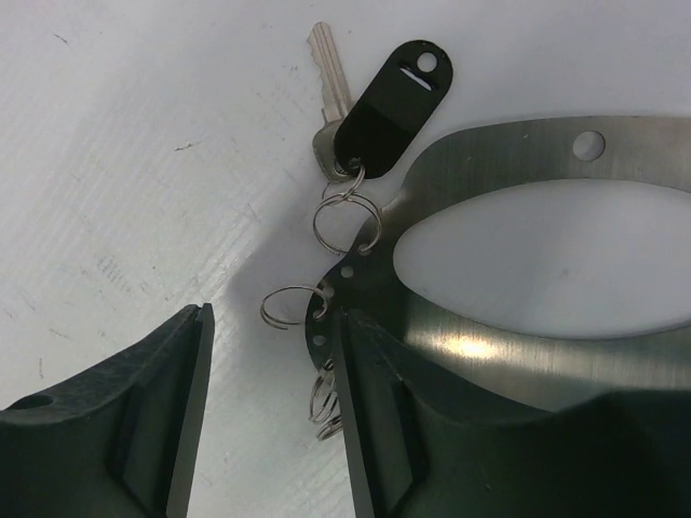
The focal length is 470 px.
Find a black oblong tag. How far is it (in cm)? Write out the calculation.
Location: (406, 91)
Edges: (347, 172), (438, 46)
Size in the image = √((438 − 347)² + (172 − 46)²) = 155 px
True size ≈ 5.0 cm
Distance = focal length × true size ÷ size in the image = 470 × 5.0 ÷ 155 = 15.2 cm
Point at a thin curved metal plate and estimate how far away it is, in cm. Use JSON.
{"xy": [679, 153], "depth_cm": 14.4}
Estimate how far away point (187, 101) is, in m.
0.167
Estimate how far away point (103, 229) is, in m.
0.178
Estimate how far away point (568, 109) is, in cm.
14.8
